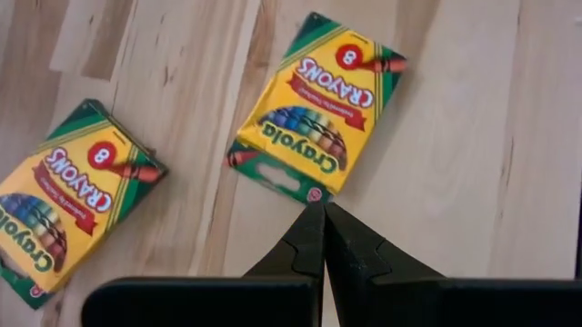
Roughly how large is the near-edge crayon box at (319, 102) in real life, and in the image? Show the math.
Real size ≈ 11.4 cm
Opposite edges: (274, 188), (357, 33)
Size in the image = √((357 − 274)² + (188 − 33)²) = 176 px
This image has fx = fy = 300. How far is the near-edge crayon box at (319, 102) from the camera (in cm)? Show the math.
Distance from the camera = focal length × real size ÷ size in the image = 300 × 11.4 ÷ 176 = 19.4 cm
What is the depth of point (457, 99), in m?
0.20
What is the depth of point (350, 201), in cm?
19.0
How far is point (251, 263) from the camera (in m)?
0.18
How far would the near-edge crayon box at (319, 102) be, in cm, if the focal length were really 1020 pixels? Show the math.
Distance from the camera = focal length × real size ÷ size in the image = 1020 × 11.4 ÷ 176 = 66.1 cm
